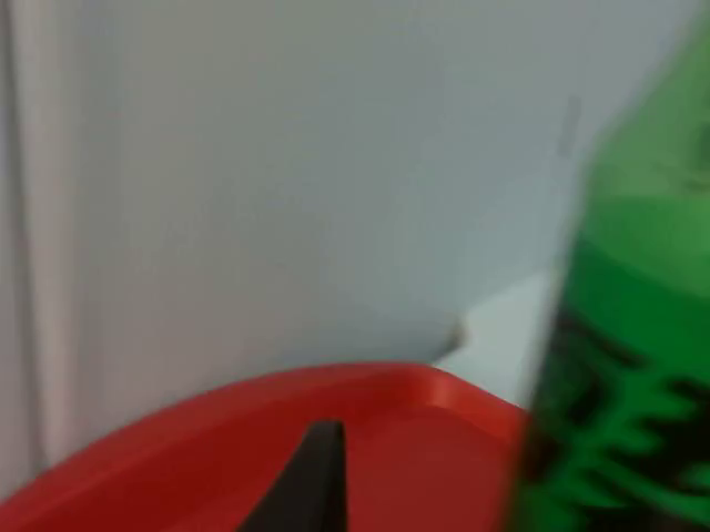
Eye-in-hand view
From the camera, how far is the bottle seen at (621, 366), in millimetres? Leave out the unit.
95
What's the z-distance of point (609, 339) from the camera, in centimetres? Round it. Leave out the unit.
10
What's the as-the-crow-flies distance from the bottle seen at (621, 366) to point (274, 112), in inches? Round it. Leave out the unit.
7
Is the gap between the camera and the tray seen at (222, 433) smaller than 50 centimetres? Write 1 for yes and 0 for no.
1
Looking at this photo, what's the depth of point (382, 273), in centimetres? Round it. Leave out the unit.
35
